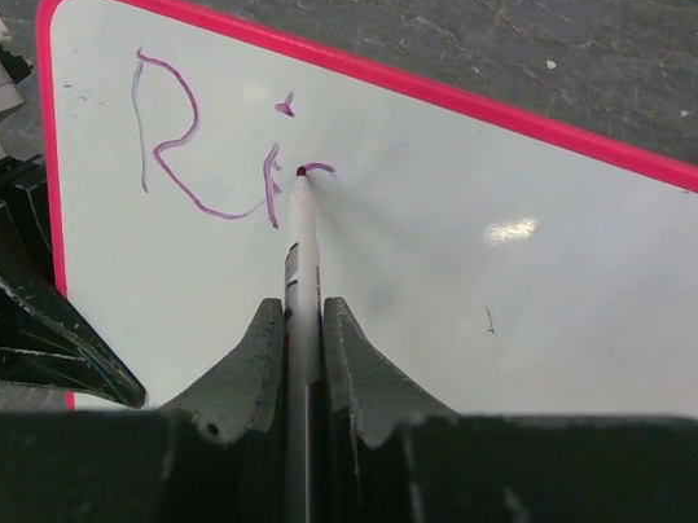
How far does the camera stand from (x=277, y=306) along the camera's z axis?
0.136 meters

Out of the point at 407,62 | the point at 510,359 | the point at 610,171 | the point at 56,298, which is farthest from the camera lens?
the point at 407,62

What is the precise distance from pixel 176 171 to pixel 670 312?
0.557 feet

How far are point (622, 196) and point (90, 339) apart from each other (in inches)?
9.19

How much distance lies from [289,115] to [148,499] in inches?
6.30

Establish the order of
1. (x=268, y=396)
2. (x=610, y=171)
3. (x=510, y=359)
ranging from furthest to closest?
(x=510, y=359) > (x=610, y=171) > (x=268, y=396)

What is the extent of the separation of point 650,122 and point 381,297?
308 millimetres

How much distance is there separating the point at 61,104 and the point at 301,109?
0.322 feet

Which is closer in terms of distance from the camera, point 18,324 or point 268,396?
point 268,396

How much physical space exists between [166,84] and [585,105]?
32.9 centimetres

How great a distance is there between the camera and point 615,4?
1.403 ft

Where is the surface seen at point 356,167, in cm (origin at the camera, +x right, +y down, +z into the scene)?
(0.2, -3.0, 18.1)

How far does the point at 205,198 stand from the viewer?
20.5 centimetres

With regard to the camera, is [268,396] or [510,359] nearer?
[268,396]

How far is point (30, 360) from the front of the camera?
26.8cm

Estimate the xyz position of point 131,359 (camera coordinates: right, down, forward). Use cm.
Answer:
(-10.7, 4.8, 26.8)

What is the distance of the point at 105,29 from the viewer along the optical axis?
7.16 inches

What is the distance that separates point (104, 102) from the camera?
0.197 m

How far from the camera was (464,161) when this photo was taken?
0.170 metres

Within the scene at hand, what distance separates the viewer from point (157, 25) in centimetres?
17.6

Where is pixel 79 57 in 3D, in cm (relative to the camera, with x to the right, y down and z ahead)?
(-9.6, -7.3, 19.0)

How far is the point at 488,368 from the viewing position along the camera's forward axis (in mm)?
205

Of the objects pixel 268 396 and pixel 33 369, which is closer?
pixel 268 396
